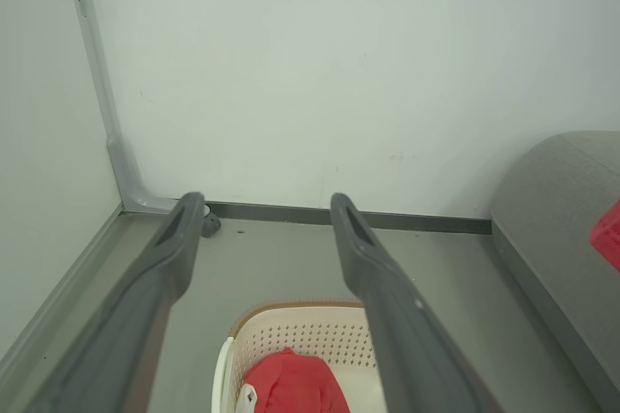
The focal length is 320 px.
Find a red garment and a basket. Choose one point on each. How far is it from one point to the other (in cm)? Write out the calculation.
Red garment: at (291, 377), depth ≈ 45.7 cm
Basket: at (319, 326), depth ≈ 48.7 cm
Offset across the image ≈ 7.9 cm
Depth offset = 48.7 - 45.7 = 3.0 cm
Distance = √(offset across the image² + depth offset²) = √(7.9² + 3.0²) = 8.5 cm
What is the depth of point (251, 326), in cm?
45.2
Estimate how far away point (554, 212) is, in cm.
54.7
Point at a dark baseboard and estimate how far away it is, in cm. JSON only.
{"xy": [226, 211], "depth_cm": 81.7}
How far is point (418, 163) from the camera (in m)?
0.709
